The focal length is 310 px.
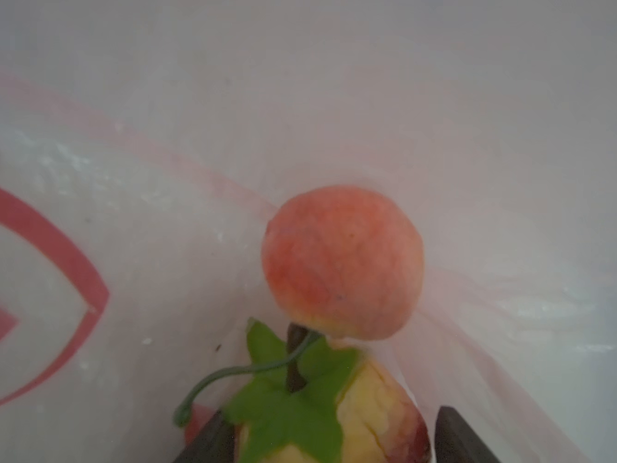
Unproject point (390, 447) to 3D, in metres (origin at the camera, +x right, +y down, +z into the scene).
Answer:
(0.020, 0.050, 0.075)

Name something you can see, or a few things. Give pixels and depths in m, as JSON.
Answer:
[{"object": "yellowish-red strawberry", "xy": [371, 441], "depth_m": 0.074}]

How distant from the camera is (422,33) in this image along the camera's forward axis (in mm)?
166

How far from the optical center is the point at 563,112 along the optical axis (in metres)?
0.180

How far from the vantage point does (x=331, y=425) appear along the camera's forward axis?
0.075 metres

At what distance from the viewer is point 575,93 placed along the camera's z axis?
0.578 feet

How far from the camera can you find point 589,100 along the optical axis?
0.177 m

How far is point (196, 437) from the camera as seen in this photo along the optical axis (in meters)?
0.073

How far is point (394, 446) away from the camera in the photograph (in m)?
0.076

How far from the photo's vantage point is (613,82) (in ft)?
0.570

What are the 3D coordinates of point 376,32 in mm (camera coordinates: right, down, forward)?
(34, -94, 159)
